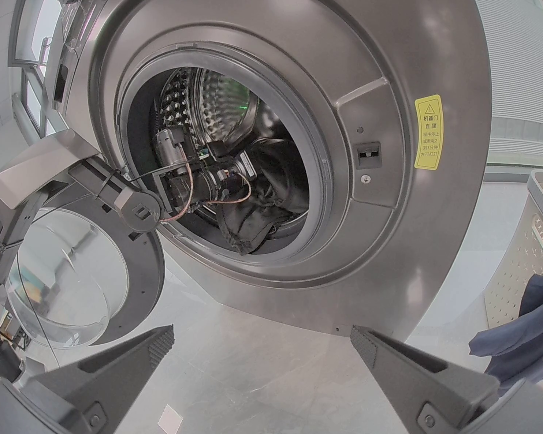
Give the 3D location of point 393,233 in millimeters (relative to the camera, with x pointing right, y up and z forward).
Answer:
(122, -14, 173)

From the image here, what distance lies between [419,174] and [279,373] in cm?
52.1

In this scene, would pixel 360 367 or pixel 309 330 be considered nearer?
pixel 360 367

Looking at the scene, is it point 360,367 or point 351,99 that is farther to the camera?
point 360,367

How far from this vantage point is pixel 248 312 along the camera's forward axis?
56.4 centimetres

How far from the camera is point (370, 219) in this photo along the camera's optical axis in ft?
0.586

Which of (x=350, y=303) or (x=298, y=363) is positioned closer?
(x=350, y=303)

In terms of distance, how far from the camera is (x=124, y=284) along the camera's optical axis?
326 millimetres

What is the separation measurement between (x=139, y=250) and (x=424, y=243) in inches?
18.05

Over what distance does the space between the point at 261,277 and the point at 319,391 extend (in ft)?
1.052

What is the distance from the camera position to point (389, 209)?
16.2 centimetres

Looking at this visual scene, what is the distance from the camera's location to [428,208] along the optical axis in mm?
141

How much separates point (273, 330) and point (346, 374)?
234 millimetres

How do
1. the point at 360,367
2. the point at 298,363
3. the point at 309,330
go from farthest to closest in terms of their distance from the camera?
the point at 309,330, the point at 298,363, the point at 360,367

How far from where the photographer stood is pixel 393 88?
10.0 cm

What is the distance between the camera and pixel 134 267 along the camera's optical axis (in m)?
0.333

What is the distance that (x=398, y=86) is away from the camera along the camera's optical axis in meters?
0.097

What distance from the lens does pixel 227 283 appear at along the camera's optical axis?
1.425 ft

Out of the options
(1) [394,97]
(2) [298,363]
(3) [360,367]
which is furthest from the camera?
(2) [298,363]

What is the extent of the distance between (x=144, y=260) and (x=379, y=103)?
1.460 ft

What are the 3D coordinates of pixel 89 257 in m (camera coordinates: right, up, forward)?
(-0.336, -0.069, 0.256)

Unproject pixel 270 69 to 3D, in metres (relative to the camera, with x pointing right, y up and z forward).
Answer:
(0.001, 0.111, 0.124)

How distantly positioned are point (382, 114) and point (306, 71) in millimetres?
62
